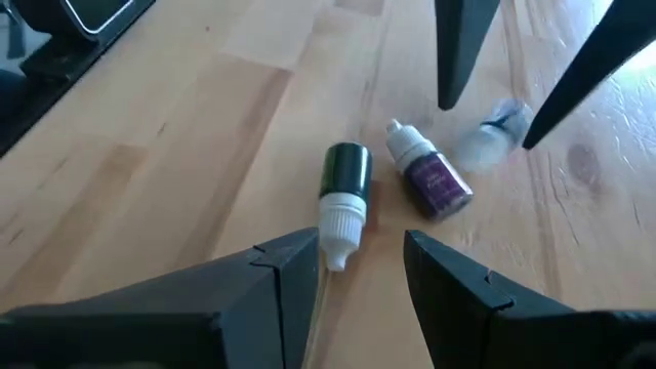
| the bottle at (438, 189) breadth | 1.9 cm |
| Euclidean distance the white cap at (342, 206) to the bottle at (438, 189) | 3.9 cm |
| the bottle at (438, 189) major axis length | 4.7 cm |
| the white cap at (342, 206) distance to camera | 12.0 cm |
